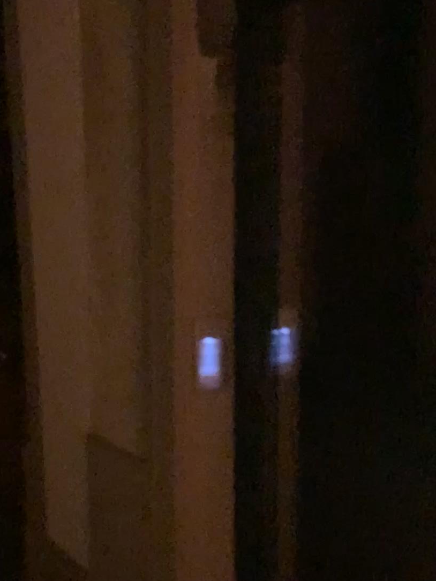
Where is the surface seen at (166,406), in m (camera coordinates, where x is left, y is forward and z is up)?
(0.13, 2.24, -0.30)

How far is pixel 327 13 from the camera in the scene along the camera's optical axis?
1938mm

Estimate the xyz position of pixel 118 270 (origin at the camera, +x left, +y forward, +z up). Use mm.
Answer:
(281, 2428, 57)

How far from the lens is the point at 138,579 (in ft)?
8.04

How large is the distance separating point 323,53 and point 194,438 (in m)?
1.00

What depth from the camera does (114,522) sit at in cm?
254

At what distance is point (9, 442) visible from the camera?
3.75m

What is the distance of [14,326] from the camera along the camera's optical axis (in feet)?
12.2

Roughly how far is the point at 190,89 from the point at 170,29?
15cm

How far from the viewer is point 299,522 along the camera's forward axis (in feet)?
7.04

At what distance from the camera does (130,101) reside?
2303 millimetres

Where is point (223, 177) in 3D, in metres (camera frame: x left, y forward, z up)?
(-0.01, 2.21, 0.29)

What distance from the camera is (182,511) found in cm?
226

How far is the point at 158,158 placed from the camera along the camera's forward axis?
2.18 meters
